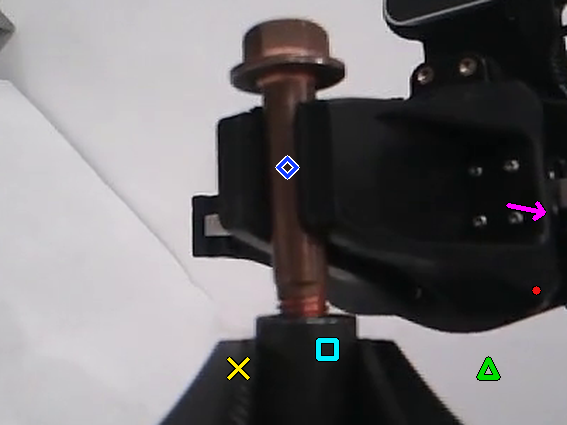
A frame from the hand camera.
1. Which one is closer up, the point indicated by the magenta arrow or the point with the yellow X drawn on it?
point with the yellow X drawn on it
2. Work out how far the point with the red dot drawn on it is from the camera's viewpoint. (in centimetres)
15.5
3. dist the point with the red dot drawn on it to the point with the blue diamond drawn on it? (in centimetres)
7.2
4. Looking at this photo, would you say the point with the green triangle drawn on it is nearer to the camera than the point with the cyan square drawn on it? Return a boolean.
false
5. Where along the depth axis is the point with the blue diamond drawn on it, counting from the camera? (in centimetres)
11.7
